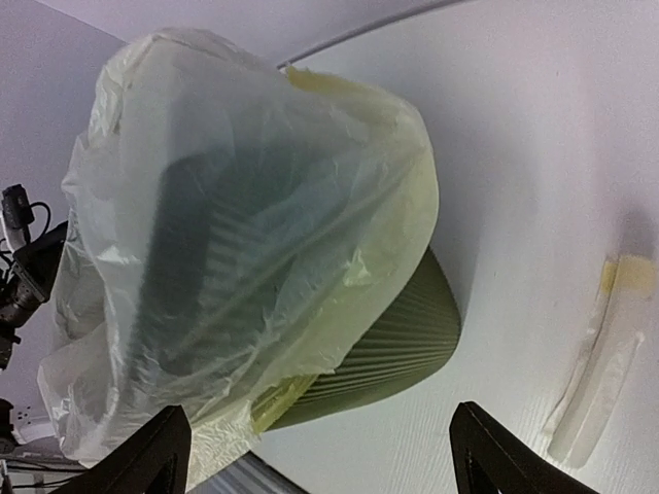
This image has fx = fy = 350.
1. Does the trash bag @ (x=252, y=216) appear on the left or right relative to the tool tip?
left
